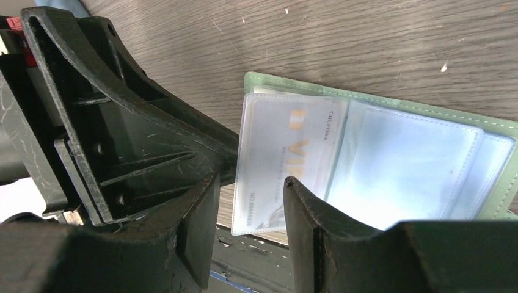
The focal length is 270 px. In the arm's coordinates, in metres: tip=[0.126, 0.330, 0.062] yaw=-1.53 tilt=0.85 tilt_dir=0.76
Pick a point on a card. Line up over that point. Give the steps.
Card: pixel (278, 153)
Where the gripper would land: (264, 174)
Offset right in the image: about 0.009 m
Offset up in the image: about 0.015 m
Image right, in the arm's axes = (cos(yaw), sin(yaw)) = (cos(-1.53), sin(-1.53)) = (0.041, -0.999)
Image up, in the arm's axes = (-sin(yaw), cos(yaw)) = (0.999, 0.041)
Move = offset right * image right + offset up * image up = 0.009 * (0.041, -0.999) + 0.015 * (0.999, 0.041) = (0.015, -0.008) m
New position = tip + move = (0.126, 0.330) + (0.015, -0.008) = (0.141, 0.322) m
Distance to move = sqrt(0.015^2 + (-0.008)^2) = 0.017 m
Lined up already (within 0.02 m)? 0.017 < 0.02, so yes
